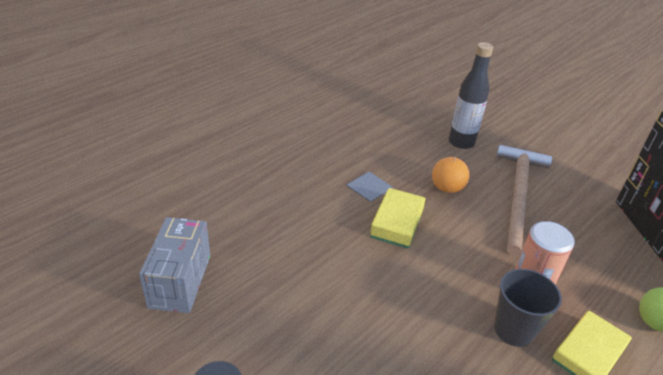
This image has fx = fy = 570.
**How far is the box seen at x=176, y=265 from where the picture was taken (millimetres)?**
Estimated at 834 millimeters.

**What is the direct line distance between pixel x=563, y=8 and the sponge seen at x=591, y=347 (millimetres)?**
They're about 1434 millimeters apart.

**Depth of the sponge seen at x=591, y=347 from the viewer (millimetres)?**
That's 829 millimeters.

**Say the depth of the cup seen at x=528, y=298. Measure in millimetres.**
Close to 871 millimeters.

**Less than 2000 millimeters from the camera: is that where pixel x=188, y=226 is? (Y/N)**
Y

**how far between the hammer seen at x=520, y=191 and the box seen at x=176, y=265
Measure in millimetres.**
Roughly 664 millimeters.

